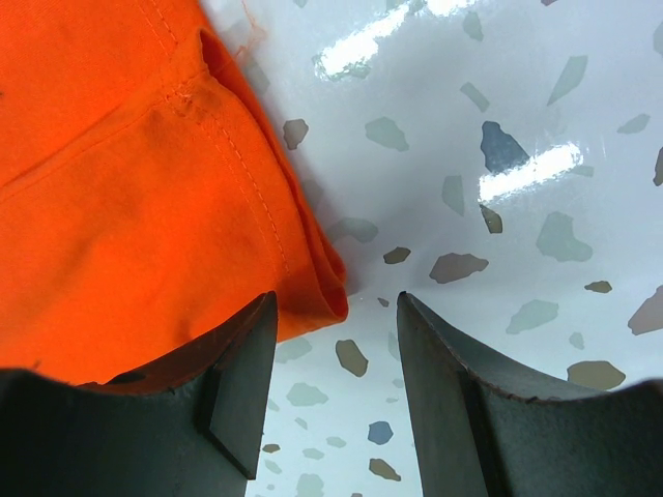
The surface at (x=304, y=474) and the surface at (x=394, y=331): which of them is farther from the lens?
The surface at (x=304, y=474)
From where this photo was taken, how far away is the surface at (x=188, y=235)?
16.0 centimetres
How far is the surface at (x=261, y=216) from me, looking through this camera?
15.0 centimetres
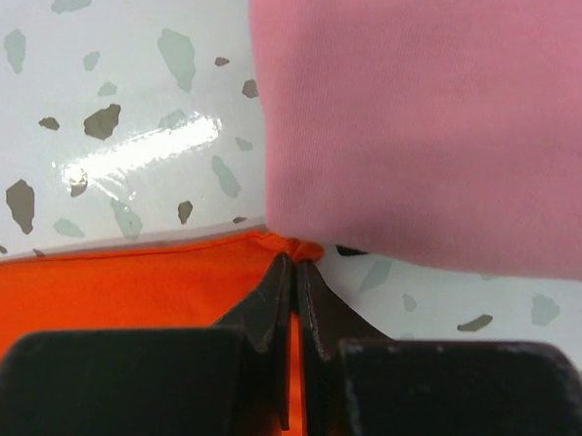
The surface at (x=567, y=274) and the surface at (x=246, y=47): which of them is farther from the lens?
The surface at (x=246, y=47)
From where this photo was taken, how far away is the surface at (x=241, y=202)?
15.5 centimetres
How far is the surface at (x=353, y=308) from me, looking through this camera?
16.2 centimetres
